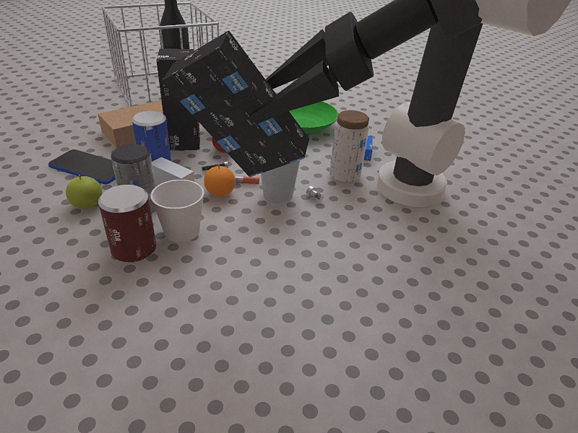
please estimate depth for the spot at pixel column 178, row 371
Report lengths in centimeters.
Approx. 57.9 cm

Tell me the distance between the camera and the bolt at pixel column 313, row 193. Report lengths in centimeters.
Approx. 89.9 cm

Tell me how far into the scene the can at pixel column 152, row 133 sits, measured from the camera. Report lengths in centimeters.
Approx. 88.6 cm

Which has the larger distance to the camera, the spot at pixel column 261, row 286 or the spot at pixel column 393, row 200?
The spot at pixel column 393, row 200

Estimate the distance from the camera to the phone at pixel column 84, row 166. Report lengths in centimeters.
Approx. 95.0 cm

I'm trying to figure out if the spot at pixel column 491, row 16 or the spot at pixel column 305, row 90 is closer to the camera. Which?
The spot at pixel column 491, row 16

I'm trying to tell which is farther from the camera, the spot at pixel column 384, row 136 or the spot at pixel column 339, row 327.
The spot at pixel column 384, row 136

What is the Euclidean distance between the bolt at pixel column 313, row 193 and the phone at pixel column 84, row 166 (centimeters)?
Approx. 48.9 cm

